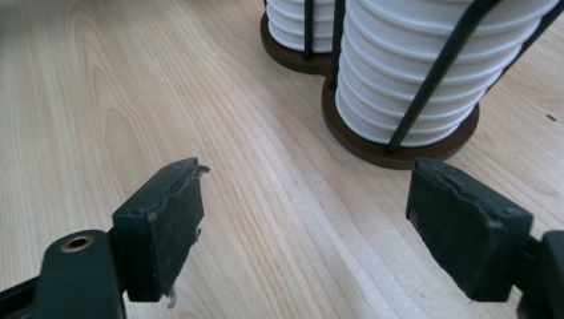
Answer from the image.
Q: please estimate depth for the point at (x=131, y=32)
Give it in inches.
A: about 11.4 in
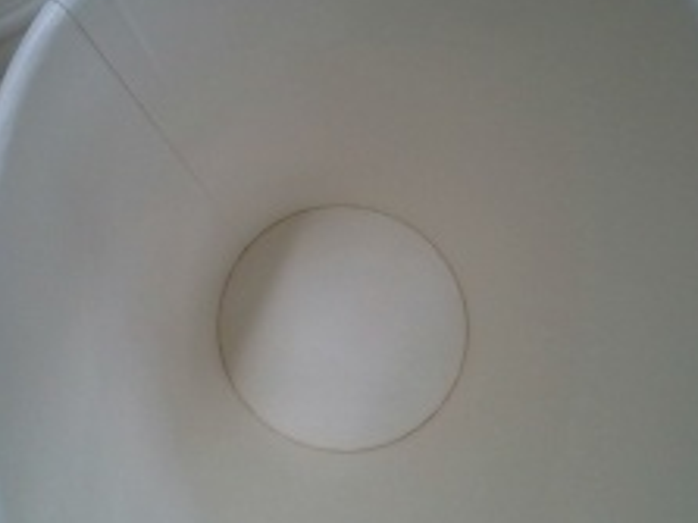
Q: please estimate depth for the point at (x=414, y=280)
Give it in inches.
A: about 6.0 in
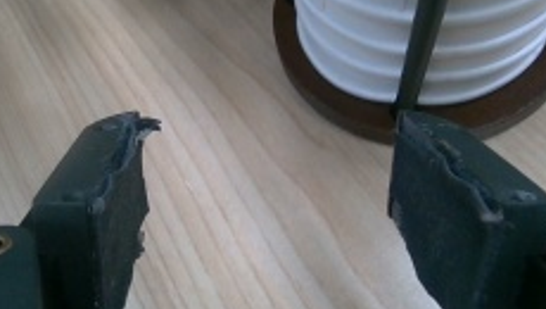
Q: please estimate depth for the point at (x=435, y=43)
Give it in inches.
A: about 5.3 in
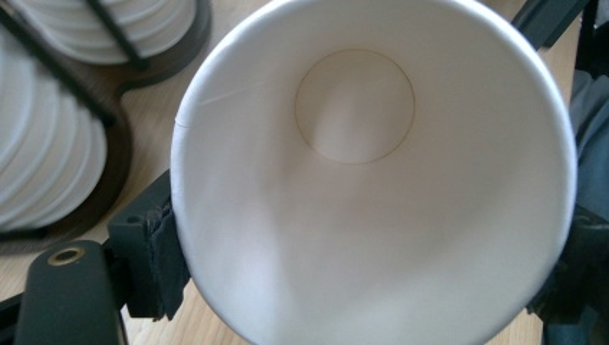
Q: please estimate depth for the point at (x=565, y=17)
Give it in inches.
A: about 4.2 in
